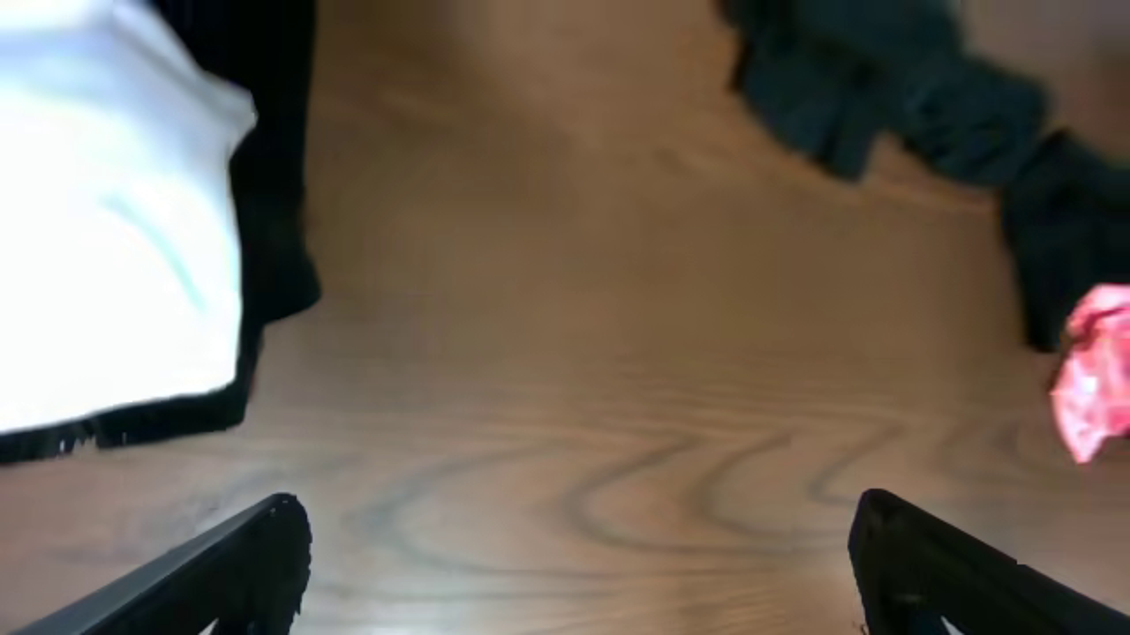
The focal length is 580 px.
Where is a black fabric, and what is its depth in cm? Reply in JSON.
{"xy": [1065, 201], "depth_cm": 51.7}
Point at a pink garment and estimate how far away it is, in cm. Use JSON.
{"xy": [1092, 385], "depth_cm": 54.1}
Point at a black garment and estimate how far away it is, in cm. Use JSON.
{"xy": [249, 36], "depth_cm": 25.6}
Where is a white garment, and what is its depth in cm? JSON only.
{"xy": [124, 124], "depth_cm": 17.8}
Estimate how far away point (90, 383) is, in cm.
19.1
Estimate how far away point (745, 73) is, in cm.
39.1
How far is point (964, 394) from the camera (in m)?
0.492
